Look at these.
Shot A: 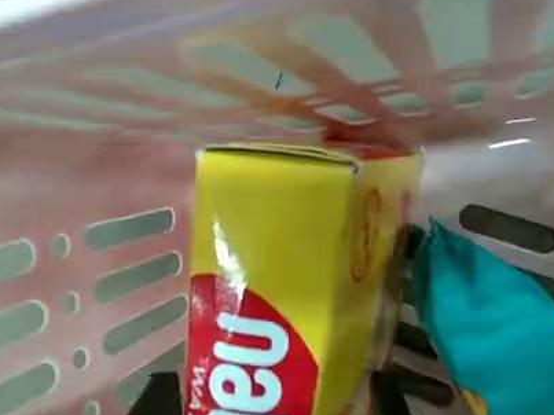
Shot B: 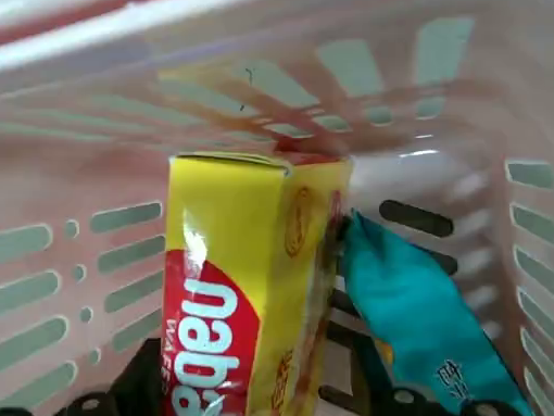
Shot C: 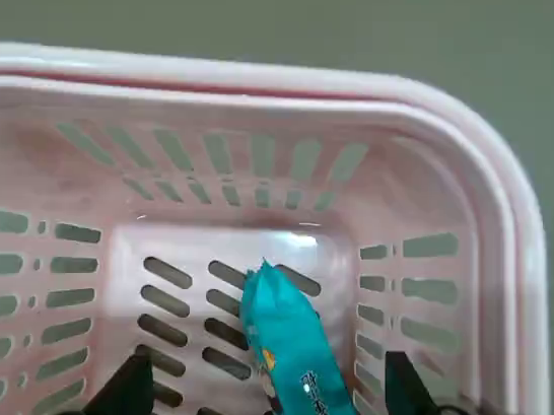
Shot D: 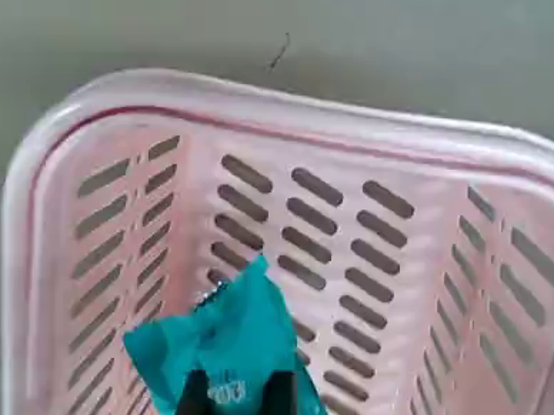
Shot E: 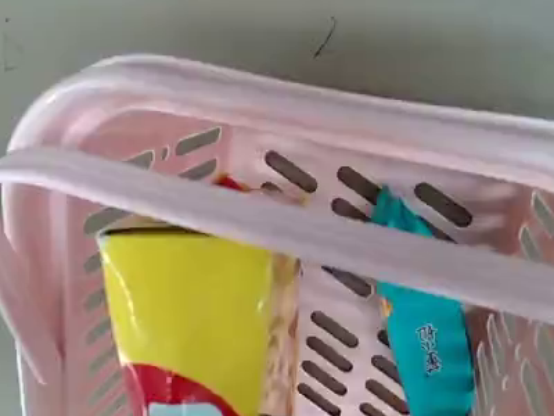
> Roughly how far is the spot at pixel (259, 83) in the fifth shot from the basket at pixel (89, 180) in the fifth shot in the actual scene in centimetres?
5.4
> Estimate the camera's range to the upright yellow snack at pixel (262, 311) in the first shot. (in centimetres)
11.3
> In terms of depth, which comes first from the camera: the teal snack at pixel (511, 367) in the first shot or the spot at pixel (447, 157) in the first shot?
teal snack at pixel (511, 367) in the first shot
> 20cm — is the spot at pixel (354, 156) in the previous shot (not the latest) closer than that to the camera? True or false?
true
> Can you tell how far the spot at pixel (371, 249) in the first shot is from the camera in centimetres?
13.1
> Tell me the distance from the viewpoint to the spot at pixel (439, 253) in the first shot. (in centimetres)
14.9
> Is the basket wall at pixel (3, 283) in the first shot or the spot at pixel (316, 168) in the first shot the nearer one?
spot at pixel (316, 168) in the first shot
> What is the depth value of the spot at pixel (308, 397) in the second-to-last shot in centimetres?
14.9
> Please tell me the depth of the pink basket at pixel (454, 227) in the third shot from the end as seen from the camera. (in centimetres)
11.7
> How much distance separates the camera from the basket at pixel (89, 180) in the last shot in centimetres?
11.5
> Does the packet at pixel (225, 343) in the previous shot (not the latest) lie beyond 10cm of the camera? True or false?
true
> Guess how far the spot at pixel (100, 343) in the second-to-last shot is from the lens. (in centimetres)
25.0
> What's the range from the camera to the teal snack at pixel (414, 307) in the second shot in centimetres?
15.2
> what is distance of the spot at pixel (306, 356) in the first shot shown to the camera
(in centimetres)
11.3
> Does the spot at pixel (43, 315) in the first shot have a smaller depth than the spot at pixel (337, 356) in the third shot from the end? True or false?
true
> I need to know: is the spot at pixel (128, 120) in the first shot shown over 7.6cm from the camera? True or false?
true
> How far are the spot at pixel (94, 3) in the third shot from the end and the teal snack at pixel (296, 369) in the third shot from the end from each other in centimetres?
28.4
